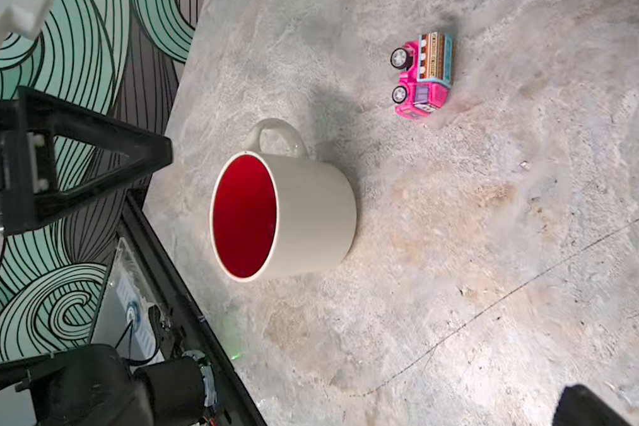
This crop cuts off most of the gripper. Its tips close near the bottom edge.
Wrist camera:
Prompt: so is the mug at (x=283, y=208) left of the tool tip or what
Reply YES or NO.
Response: YES

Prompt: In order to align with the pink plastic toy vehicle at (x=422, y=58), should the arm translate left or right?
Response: Right

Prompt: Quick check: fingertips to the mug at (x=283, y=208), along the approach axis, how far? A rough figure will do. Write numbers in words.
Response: One hundred seventy-seven millimetres

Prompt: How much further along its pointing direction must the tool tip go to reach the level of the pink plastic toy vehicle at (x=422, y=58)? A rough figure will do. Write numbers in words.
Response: Two hundred seventeen millimetres

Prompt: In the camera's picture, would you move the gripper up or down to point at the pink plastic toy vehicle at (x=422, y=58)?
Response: Up

